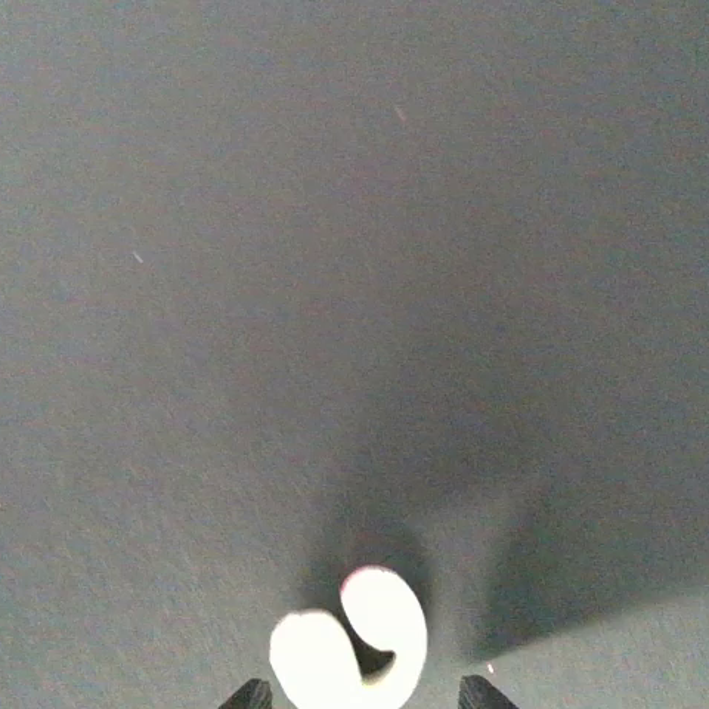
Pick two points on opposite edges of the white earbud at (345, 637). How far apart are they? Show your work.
True size ≈ 2.9 cm
Edge pixels: (271, 637), (426, 637)
Apparent size = 426 − 271 = 155 px
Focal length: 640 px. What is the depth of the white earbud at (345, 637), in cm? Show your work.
Distance = focal length × true size / apparent size = 640 × 2.9 / 155 = 12.0 cm
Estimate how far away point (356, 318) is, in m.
0.131
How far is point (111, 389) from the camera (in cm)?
14.4
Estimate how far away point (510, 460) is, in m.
0.121
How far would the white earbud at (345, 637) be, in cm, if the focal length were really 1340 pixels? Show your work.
Distance = focal length × true size / apparent size = 1340 × 2.9 / 155 = 25.1 cm
